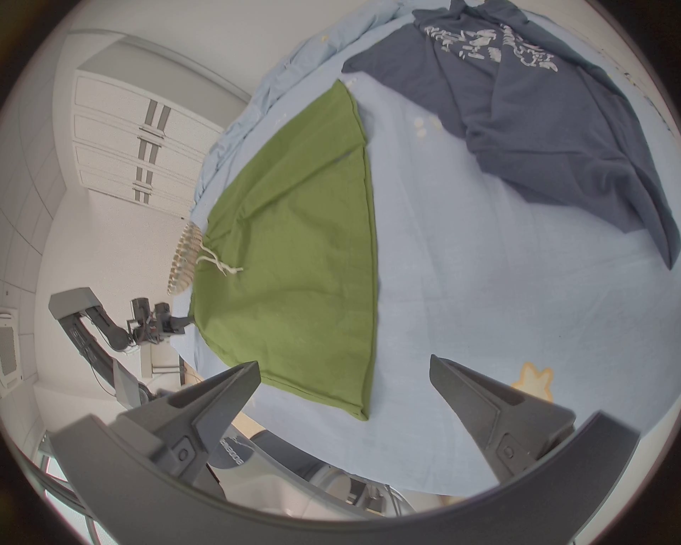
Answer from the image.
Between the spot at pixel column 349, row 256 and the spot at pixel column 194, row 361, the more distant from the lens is the spot at pixel column 194, row 361.
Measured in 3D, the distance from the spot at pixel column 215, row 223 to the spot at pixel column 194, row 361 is 40.8cm.
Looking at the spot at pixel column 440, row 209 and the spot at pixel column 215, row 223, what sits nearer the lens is the spot at pixel column 440, row 209.
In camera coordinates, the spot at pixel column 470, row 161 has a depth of 11.8cm.
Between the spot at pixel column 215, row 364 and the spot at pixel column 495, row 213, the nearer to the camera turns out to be the spot at pixel column 495, row 213.
